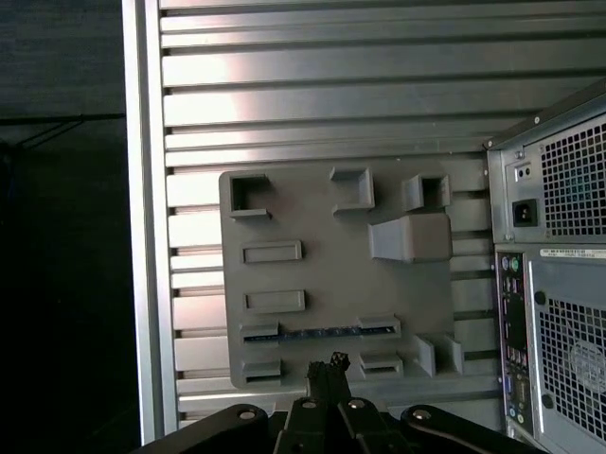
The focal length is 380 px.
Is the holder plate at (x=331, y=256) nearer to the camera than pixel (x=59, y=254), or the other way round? The holder plate at (x=331, y=256) is nearer.
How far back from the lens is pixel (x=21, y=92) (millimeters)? Estimated at 1199 mm.
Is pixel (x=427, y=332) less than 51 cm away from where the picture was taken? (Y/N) Y.
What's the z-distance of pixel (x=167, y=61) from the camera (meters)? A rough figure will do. Pixel (x=167, y=61) sits about 0.37 m away.
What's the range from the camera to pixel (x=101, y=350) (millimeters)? Pixel (x=101, y=350) sits about 1155 mm away.
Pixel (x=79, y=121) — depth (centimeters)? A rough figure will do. 110 cm from the camera.
